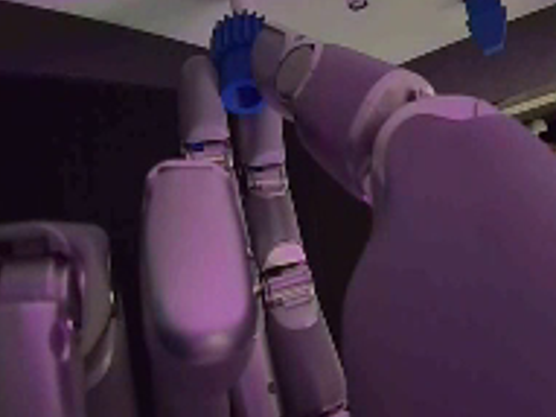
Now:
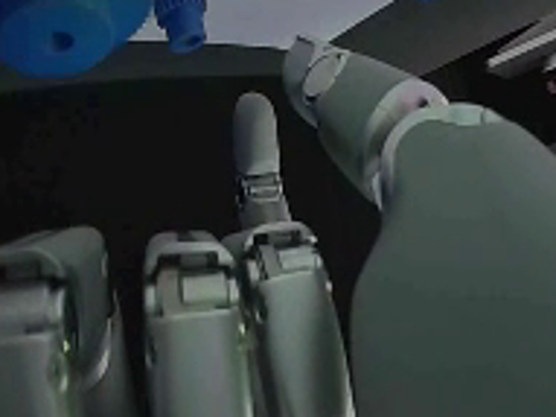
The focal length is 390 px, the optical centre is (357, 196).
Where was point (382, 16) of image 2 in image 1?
[416, 63]
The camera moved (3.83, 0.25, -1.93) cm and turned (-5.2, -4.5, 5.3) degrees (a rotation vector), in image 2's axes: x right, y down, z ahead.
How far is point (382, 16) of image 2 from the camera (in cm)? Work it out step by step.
Same point in image 1: (416, 63)
Lens distortion: too large to triangulate
Depth ≈ 29.4 cm
